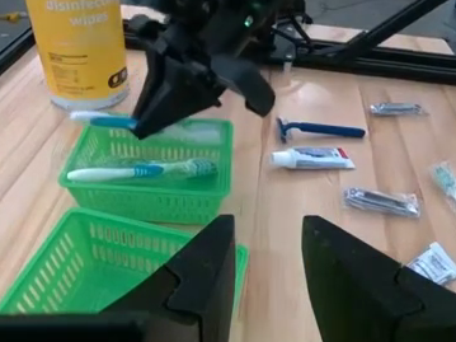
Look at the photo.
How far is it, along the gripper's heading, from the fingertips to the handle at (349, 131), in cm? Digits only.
41.1
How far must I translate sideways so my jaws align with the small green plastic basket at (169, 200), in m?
0.070 to the left
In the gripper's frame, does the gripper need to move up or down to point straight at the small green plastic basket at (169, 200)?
down
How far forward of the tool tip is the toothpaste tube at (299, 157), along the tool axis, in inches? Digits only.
13.6
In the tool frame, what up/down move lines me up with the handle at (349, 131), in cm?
8.3 down
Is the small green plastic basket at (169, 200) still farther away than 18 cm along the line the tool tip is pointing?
yes
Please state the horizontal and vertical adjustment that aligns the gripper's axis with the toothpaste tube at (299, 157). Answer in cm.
6.3 to the right, 9.5 down
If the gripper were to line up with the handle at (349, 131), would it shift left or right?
right
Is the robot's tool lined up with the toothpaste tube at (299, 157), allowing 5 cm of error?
no
